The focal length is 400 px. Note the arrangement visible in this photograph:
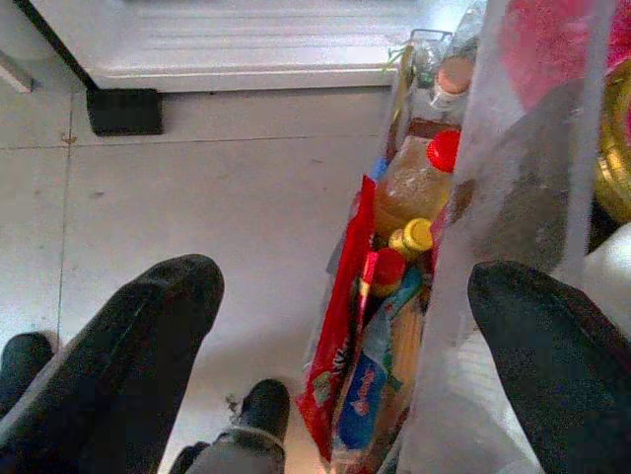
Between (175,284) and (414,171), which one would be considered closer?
(175,284)

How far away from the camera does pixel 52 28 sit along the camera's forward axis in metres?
0.553

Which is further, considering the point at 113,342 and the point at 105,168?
the point at 105,168

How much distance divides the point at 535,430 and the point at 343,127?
2.321 feet

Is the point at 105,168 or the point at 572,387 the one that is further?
the point at 105,168

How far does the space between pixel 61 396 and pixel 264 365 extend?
24.21 inches

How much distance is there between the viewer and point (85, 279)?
64.1cm

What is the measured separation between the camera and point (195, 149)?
71.1cm

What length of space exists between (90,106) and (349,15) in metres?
0.467

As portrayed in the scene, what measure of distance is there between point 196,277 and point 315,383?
0.267m

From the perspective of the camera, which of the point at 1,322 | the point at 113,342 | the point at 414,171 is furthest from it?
the point at 1,322

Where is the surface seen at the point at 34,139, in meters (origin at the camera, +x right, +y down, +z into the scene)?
(-0.482, -0.157, 0.679)

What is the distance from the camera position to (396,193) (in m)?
0.407

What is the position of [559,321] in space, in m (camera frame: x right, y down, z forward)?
(0.044, 0.016, 0.073)

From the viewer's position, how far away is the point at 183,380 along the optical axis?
0.084 meters

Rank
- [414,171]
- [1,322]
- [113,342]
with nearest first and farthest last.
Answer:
[113,342] < [414,171] < [1,322]

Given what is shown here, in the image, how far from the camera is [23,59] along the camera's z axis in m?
0.611

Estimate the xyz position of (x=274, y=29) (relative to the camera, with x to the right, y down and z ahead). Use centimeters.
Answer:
(-7.1, -33.9, 66.6)

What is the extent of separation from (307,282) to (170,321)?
23.86 inches

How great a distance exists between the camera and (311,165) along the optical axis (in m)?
0.727

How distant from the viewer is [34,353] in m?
0.590

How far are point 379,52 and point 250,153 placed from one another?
0.280 m

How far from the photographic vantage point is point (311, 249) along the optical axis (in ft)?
2.267
